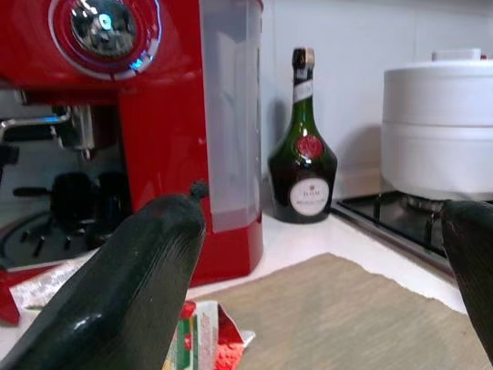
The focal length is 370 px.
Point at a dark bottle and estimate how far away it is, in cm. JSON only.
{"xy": [302, 162], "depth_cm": 50.8}
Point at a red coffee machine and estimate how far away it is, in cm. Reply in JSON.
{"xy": [159, 47], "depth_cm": 30.2}
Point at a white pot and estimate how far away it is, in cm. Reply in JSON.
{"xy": [458, 134], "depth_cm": 45.0}
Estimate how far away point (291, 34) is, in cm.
58.3
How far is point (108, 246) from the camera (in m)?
0.067
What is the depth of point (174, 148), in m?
0.324
